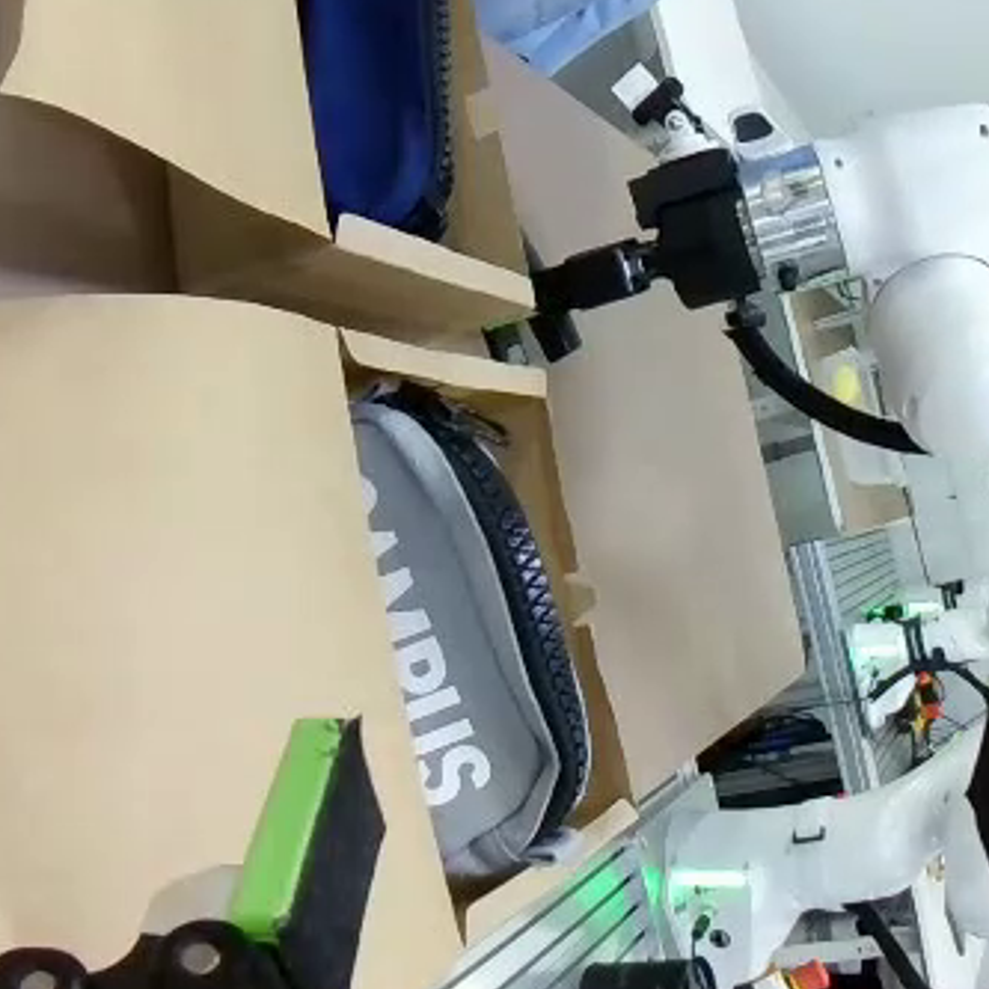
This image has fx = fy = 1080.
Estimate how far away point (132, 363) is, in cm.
30.7
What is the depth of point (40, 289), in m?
0.36
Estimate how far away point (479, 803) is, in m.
0.44
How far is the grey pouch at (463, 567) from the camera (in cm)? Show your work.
Actual size ~ 20.7 cm
Edge pixels: (424, 392), (528, 859)
Apparent size = sqrt((528 - 424)**2 + (859 - 392)**2) = 478 px
Depth = focal length * actual size / apparent size = 1080 * 20.7 / 478 = 46.8 cm
